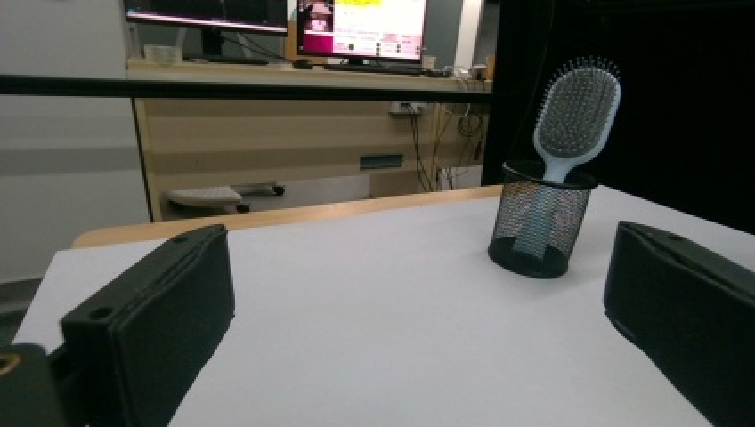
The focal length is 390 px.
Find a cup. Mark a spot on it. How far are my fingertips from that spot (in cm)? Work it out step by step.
Where the fingertips would meet: pixel (413, 235), depth ~ 11.2 cm
Cup: pixel (542, 205), depth ~ 35.2 cm
Forward = object depth - fingertip depth = 35.2 - 11.2 = 24.0 cm
Right of the fingertips ~ 14.1 cm
Down from the fingertips ~ -1.3 cm
Total distance = sqrt(forward**2 + right**2 + down**2) = sqrt(24.0**2 + 14.1**2 + (-1.3)**2) = 27.9 cm
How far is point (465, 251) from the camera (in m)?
0.41
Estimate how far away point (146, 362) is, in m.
0.06
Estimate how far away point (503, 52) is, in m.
1.47
